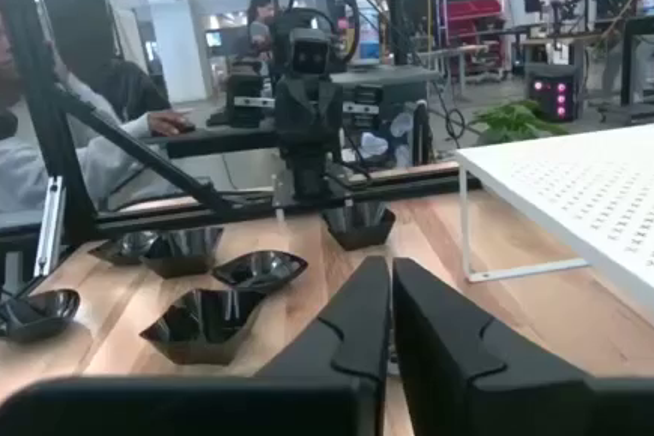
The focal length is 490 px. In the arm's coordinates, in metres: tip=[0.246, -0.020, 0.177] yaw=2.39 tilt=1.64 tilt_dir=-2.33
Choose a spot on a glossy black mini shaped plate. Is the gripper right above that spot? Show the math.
Glossy black mini shaped plate: pixel (260, 272)
Where the gripper would land: below the picture
Offset right in the picture: about -0.117 m
Offset up in the picture: about 0.380 m
Picture right, in the arm's axes = (cos(yaw), sin(yaw)) = (cos(2.39), sin(2.39)) = (-0.731, 0.683)
Picture up, in the arm's axes = (-sin(yaw), cos(yaw)) = (-0.683, -0.731)
Move = offset right * picture right + offset up * picture up = -0.117 * (-0.731, 0.683) + 0.380 * (-0.683, -0.731) = (-0.174, -0.358) m
New position = tip + move = (0.246, -0.020) + (-0.174, -0.358) = (0.072, -0.378) m
Distance to move = sqrt((-0.174)^2 + (-0.358)^2) = 0.398 m
Lined up (within 0.02 m)? 0.398 >= 0.02, so no
